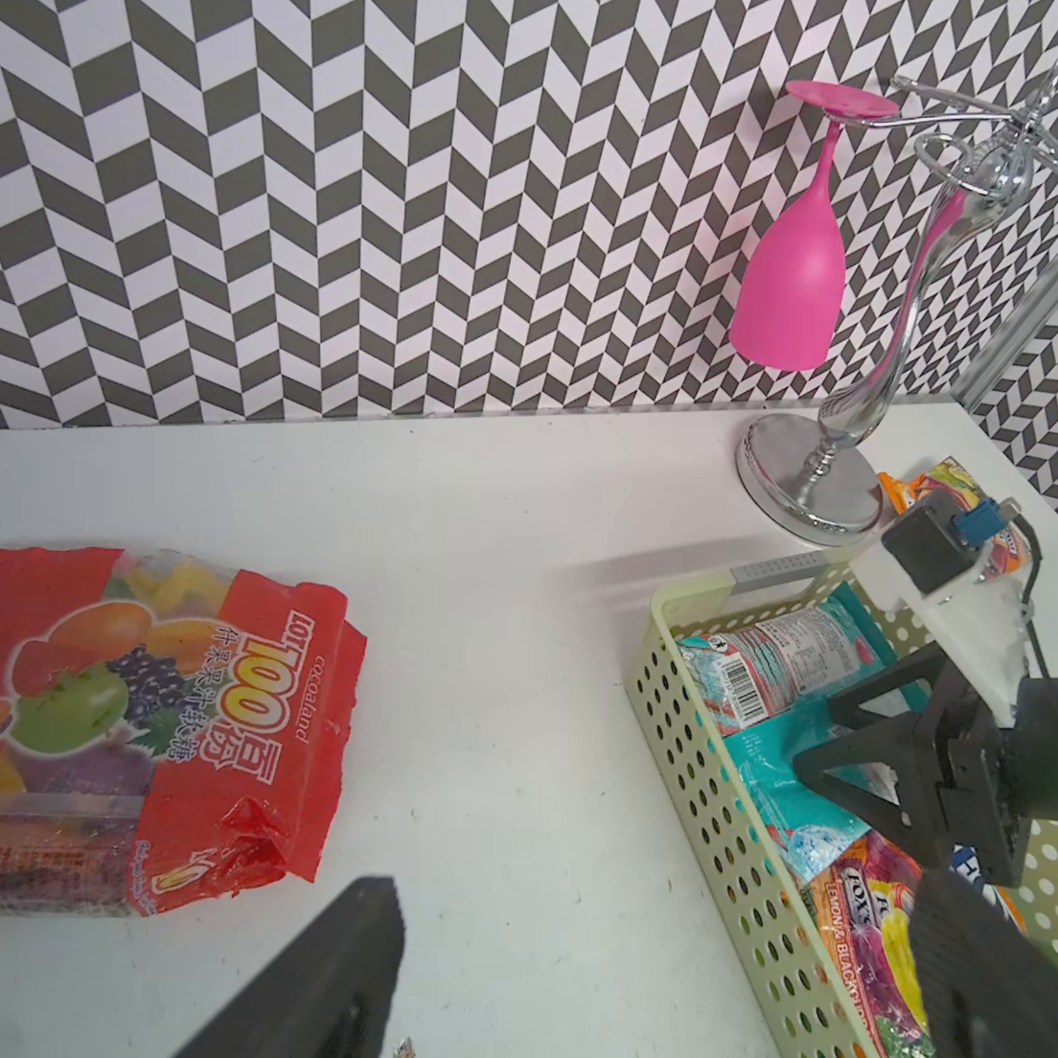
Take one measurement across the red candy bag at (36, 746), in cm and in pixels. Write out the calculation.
Real size ≈ 15.8 cm
Edge pixels: (28, 911), (46, 551)
Apparent size = √((46 - 28)² + (911 - 551)²) = 360 px
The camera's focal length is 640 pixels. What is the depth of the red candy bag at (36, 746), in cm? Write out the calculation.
Distance = focal length · real size / apparent size = 640 · 15.8 / 360 = 28.1 cm
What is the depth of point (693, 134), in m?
0.456
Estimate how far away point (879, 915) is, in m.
0.332
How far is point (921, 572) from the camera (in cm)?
27.7
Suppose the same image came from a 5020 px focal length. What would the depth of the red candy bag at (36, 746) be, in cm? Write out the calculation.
Distance = focal length · real size / apparent size = 5020 · 15.8 / 360 = 220.3 cm
